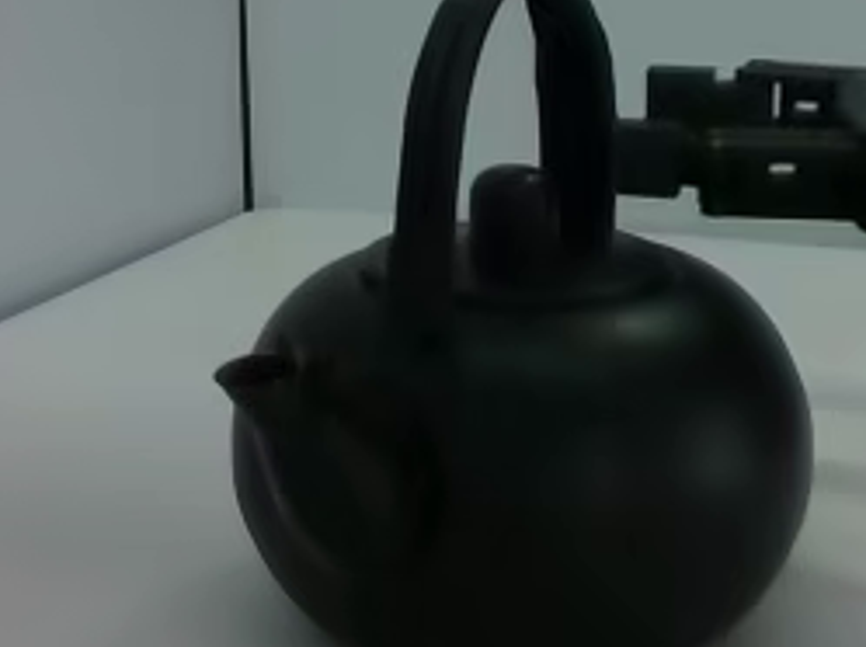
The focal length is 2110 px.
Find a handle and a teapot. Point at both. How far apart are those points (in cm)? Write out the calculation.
Handle: at (579, 106), depth ≈ 51.5 cm
Teapot: at (523, 433), depth ≈ 44.9 cm
Gap across the image ≈ 7.4 cm
Depth gap = 51.5 - 44.9 = 6.6 cm
Total distance = sqrt(gap across the image^2 + depth gap^2) = sqrt(7.4^2 + 6.6^2) = 9.9 cm
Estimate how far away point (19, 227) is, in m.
0.831
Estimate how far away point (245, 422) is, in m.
0.481
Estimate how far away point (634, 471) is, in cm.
45.2
